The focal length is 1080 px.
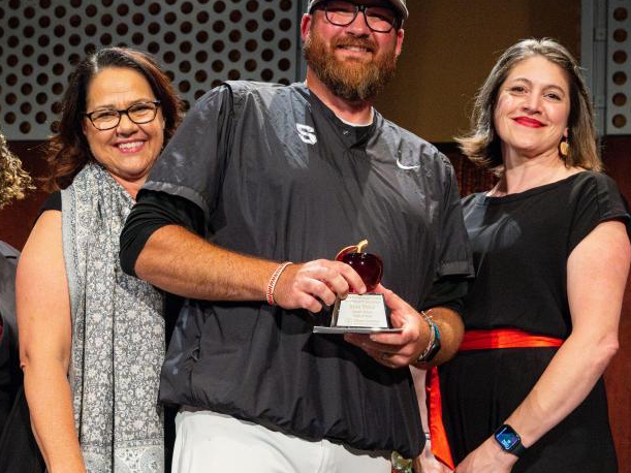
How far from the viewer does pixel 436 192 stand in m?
2.33

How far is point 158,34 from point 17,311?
2365 millimetres

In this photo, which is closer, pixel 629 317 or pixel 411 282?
pixel 411 282

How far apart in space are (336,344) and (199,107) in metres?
0.54

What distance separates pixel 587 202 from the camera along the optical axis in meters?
2.49

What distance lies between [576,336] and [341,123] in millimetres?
707

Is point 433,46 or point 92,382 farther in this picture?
point 433,46

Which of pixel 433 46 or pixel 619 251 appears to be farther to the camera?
pixel 433 46

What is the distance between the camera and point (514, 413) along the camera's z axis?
2.34 m

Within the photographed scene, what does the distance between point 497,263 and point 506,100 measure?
42 cm

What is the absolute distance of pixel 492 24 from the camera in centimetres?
439

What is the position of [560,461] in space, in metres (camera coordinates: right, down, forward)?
(0.54, 0.50, 2.36)

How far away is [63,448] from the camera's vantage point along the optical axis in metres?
2.20

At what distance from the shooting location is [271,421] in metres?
1.96

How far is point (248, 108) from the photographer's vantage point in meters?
2.15

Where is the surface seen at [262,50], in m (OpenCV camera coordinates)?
(-0.22, -0.79, 4.60)

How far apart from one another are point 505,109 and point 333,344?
35.3 inches

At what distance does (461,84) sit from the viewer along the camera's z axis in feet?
14.5

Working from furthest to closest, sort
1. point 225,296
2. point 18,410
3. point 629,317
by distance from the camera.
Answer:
point 629,317
point 18,410
point 225,296

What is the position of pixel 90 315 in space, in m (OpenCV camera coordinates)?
(-0.48, 0.17, 2.30)

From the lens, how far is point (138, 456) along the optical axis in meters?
2.26

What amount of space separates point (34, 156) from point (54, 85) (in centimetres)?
34

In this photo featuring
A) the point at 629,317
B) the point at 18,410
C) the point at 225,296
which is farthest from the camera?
the point at 629,317
